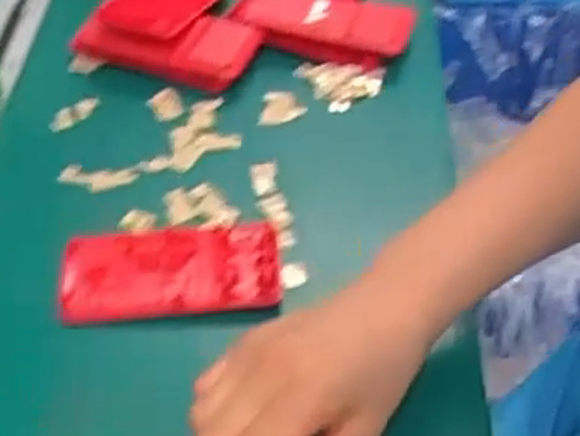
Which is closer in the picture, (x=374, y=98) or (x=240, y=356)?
(x=240, y=356)

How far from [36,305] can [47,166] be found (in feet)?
0.387

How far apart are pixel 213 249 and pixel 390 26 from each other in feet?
0.759

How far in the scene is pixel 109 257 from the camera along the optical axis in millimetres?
501

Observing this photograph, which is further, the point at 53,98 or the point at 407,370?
the point at 53,98

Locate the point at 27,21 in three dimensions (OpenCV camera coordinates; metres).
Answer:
(-0.200, -0.149, 0.702)

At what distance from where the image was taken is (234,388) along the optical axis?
1.265 feet

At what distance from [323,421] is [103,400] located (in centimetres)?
45.6

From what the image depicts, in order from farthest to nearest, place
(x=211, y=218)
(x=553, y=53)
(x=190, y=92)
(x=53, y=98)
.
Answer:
1. (x=553, y=53)
2. (x=53, y=98)
3. (x=190, y=92)
4. (x=211, y=218)

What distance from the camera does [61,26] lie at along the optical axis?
72.7cm

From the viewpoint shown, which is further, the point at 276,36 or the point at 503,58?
the point at 503,58

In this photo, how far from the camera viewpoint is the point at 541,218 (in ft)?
1.374

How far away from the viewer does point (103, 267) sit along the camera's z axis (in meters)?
0.497

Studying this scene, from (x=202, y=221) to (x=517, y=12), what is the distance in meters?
0.587

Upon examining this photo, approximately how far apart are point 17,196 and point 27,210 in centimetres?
1.4

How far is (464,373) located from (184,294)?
15.6cm

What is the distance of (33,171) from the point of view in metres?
0.765

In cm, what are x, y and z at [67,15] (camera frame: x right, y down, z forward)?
(-17.6, -15.9, 72.6)

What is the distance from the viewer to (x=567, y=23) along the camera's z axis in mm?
984

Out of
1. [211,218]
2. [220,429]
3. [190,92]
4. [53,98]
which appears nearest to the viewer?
[220,429]

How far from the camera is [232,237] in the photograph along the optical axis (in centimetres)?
51.8

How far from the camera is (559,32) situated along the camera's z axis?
0.985 metres

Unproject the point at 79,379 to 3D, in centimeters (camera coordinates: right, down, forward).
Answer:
(-18.4, 14.1, 77.9)
